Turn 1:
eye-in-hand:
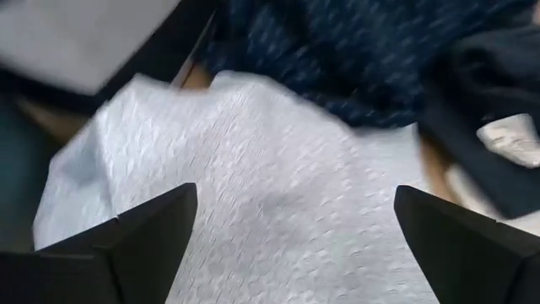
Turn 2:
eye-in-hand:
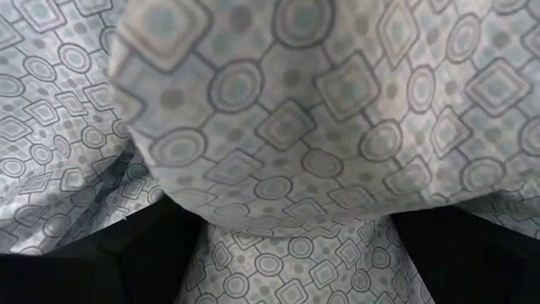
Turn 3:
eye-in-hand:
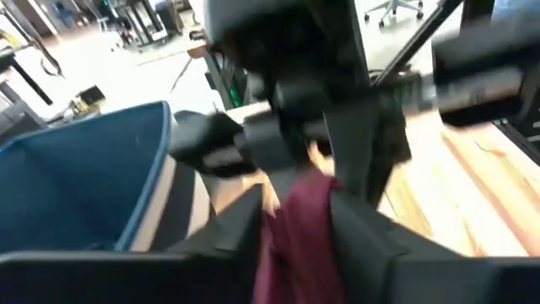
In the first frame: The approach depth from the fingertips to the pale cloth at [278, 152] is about 8.2 cm.
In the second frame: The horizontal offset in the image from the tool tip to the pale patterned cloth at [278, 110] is 0.9 cm to the left.
